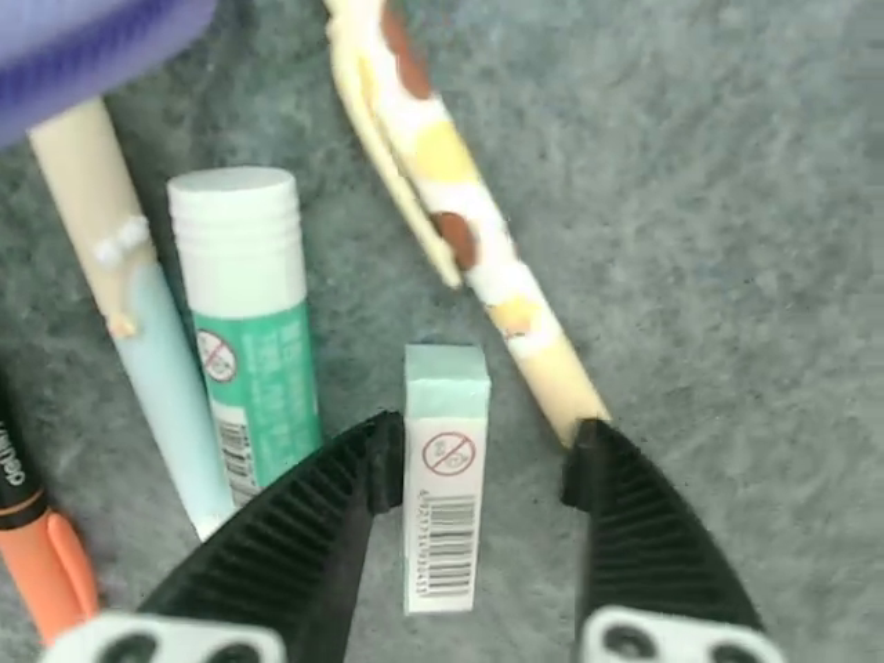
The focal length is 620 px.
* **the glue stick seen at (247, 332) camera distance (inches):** 3.8
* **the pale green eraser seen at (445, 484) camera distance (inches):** 4.7
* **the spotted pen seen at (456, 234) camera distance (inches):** 4.0
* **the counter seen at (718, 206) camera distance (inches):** 4.2
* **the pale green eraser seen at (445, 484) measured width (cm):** 1.5
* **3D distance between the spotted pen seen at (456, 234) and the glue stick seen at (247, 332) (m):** 0.036
